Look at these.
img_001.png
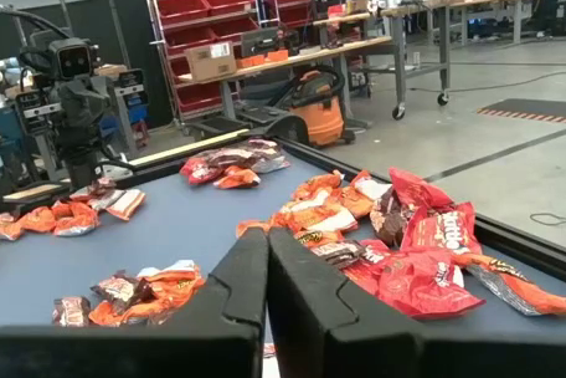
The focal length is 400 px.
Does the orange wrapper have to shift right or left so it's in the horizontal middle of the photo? left
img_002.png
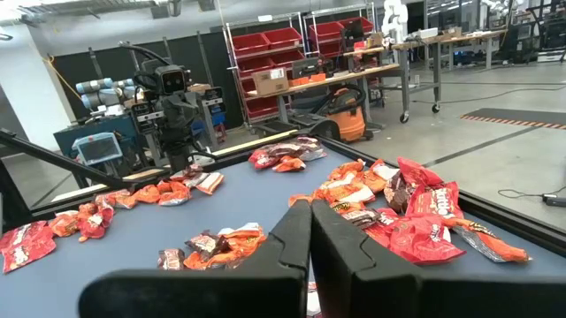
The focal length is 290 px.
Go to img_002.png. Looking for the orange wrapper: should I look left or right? right
